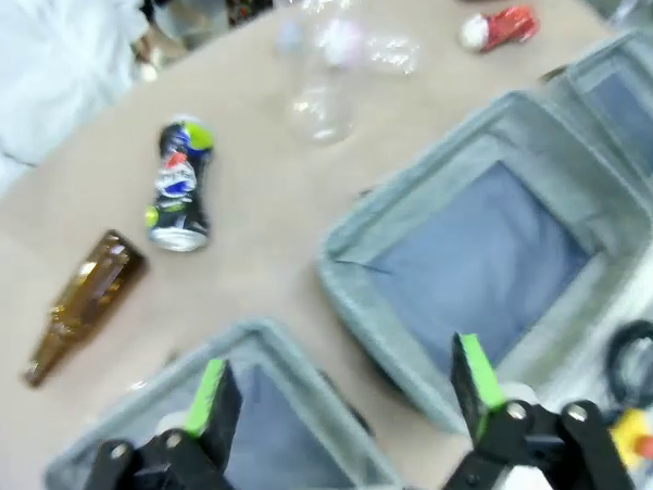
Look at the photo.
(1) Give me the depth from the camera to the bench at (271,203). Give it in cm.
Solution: ~40.6 centimeters.
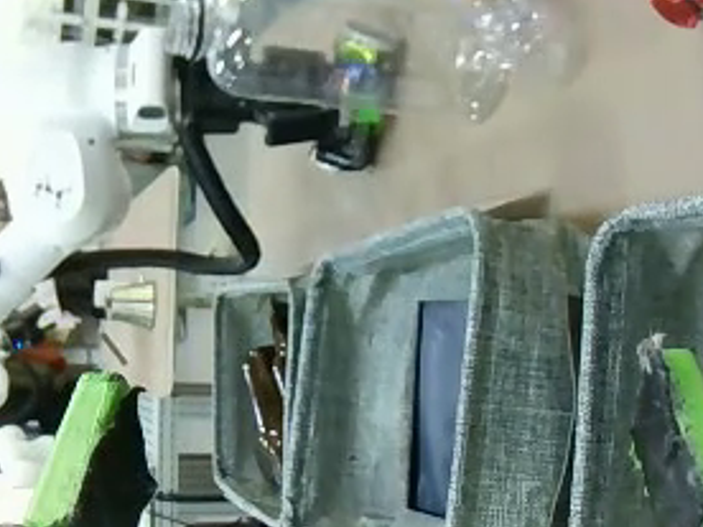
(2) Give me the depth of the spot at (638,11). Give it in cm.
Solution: ~49.5 centimeters.
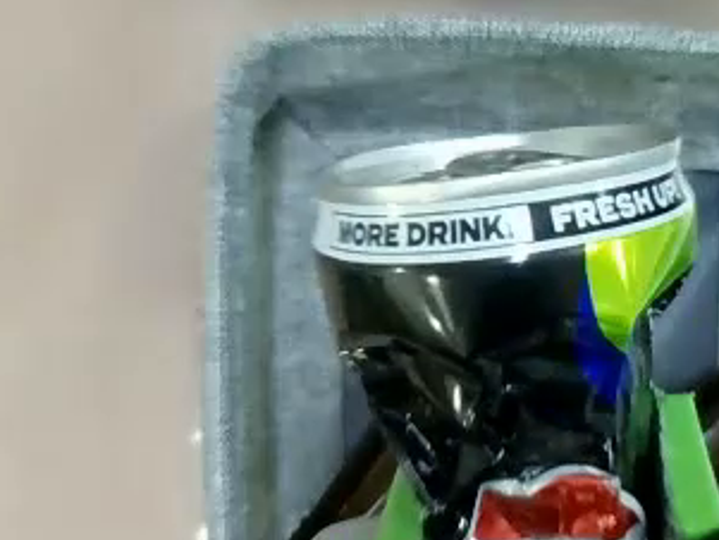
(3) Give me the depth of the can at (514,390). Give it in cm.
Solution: ~11.3 centimeters.
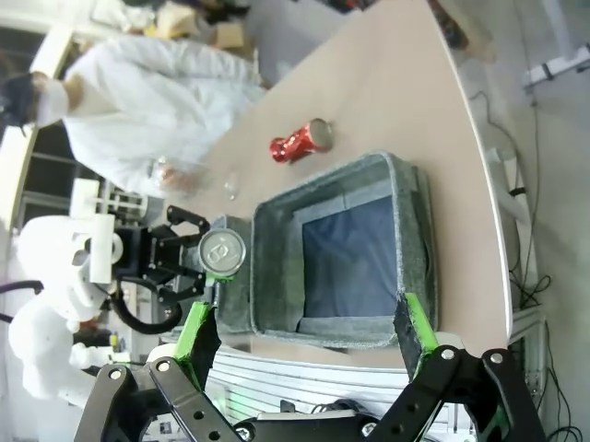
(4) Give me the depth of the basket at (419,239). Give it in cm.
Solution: ~37.0 centimeters.
